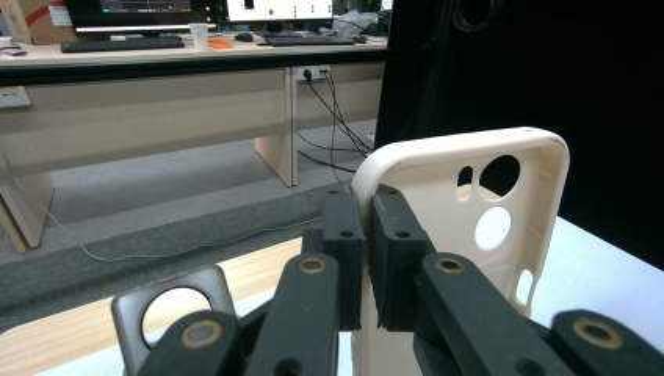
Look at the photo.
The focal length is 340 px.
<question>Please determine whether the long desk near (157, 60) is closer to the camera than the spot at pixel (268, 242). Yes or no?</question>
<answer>yes</answer>
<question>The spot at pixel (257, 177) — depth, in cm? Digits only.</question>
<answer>204.8</answer>
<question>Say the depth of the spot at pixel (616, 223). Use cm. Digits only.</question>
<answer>98.2</answer>
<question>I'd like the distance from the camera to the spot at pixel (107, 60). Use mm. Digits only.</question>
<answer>934</answer>
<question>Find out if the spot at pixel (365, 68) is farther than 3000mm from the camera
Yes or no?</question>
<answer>no</answer>
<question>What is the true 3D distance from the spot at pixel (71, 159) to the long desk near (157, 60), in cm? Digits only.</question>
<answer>76.2</answer>
